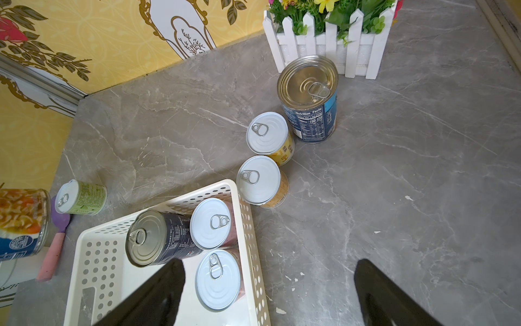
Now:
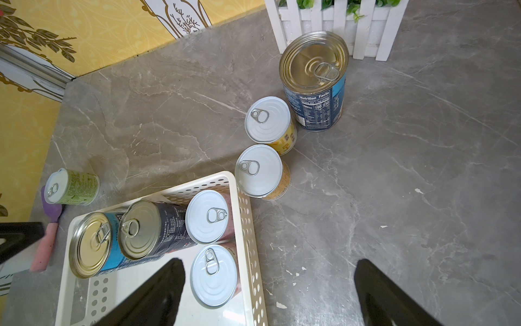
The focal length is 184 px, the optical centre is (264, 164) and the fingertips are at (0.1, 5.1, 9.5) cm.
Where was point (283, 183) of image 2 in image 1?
[282, 191]
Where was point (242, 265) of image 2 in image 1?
[245, 267]
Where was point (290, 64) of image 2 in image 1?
[286, 83]
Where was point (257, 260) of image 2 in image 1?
[259, 265]
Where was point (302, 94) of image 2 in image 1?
[298, 110]
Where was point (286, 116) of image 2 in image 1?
[284, 129]
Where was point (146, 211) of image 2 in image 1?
[152, 220]
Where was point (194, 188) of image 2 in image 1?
[198, 197]
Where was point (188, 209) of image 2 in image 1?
[192, 216]
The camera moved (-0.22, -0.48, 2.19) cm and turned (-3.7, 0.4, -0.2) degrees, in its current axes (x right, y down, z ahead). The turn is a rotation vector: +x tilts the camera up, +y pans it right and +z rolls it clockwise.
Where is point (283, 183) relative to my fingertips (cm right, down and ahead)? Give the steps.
In image 1: (282, 191)
Lens distortion: small
Without the rotation = (282, 191) rotated by (3.7, -0.4, 0.2) degrees = (281, 179)
Disparity in y = 179 - 183 = -4 px, too small to triangulate
Depth ≈ 28.5 cm
Right of the camera = (x - centre x) * depth / focal length = (283 - 264) * 28.5 / 184 = 2.9 cm
Down from the camera = (y - centre y) * depth / focal length = (183 - 164) * 28.5 / 184 = 2.9 cm
Offset = (right, down, depth) - fingertips = (2.9, 2.9, 28.5) - (0.1, 5.1, 9.5) = (2.8, -2.2, 19.0) cm
If I closed now, would that point be between the fingertips? no
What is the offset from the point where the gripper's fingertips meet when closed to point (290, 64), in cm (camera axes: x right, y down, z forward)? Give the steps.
In image 1: (286, 83)
Lens distortion: small
Without the rotation = (286, 83) rotated by (3.7, -0.4, 0.2) degrees = (286, 69)
Disparity in y = 69 - 64 = 5 px, too small to triangulate
Depth ≈ 24.6 cm
Right of the camera ≈ 3.4 cm
Down from the camera ≈ -12.4 cm
Offset = (right, down, depth) - fingertips = (3.4, -12.4, 24.6) - (0.1, 5.1, 9.5) = (3.3, -17.5, 15.1) cm
If I closed now, would that point be between the fingertips? no
